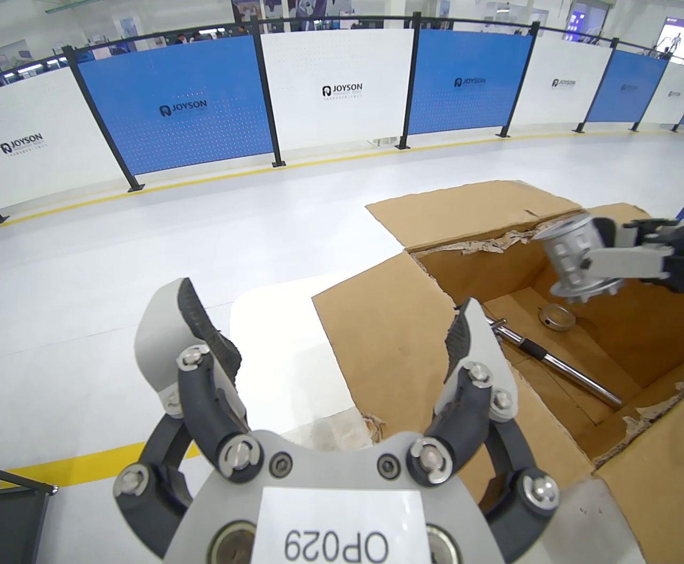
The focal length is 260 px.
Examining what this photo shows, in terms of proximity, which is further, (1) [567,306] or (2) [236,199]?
(2) [236,199]

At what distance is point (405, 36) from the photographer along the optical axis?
220.6cm

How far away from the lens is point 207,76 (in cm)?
203.2

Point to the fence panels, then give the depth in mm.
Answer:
(175, 122), 2181 mm

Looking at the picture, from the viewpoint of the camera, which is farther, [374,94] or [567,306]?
[374,94]

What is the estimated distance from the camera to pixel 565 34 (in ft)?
8.39

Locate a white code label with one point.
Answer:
(333, 543)

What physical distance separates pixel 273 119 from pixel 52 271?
2.13 m

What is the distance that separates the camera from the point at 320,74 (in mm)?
2244

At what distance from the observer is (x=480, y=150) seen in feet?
9.37

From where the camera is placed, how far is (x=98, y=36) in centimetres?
197.7

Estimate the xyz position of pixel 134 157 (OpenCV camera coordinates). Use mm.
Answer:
(-1815, -1199, 2252)

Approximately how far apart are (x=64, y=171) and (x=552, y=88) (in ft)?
18.11

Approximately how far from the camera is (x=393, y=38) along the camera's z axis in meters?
2.20

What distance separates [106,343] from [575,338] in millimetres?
1656

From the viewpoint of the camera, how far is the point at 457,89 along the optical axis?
2.63 meters

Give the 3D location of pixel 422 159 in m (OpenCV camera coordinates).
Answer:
(0.964, -1.347, 2.667)

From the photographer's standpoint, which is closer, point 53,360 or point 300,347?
point 300,347

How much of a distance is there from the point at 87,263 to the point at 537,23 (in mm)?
4762
